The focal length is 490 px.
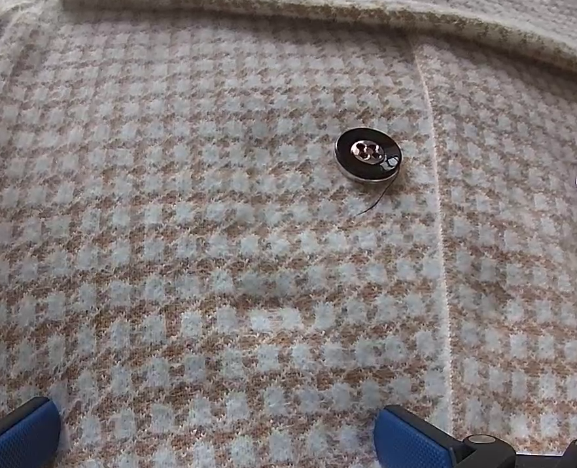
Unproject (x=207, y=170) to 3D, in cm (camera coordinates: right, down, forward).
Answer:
(-3.1, -2.5, 18.7)

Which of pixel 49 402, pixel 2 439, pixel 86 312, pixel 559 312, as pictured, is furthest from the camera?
pixel 559 312

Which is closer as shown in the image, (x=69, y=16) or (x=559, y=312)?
(x=559, y=312)

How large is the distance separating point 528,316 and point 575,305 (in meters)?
0.03

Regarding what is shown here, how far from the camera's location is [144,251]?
16.3 centimetres

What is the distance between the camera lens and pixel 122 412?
13.3 cm

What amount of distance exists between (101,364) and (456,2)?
282 millimetres

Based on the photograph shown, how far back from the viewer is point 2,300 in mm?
144

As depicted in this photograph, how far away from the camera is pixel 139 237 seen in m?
0.17

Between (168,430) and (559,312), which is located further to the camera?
(559,312)

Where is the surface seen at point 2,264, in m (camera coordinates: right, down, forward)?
(-0.099, 0.009, 0.150)

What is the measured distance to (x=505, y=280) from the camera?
17.9 cm

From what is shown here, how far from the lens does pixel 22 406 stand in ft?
0.36

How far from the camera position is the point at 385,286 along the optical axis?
172mm

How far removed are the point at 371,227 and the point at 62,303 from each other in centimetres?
11.4

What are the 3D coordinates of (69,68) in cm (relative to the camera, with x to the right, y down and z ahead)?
(-10.0, -8.2, 20.8)

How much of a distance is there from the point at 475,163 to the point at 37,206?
0.18 m

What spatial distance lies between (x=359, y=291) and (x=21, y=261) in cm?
11.9

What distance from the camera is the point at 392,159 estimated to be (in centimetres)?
19.9

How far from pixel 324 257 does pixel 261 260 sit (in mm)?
23

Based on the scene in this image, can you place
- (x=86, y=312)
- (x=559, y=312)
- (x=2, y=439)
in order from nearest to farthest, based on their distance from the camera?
(x=2, y=439) → (x=86, y=312) → (x=559, y=312)

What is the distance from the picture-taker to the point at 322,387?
15.0 centimetres

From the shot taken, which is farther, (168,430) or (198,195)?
(198,195)
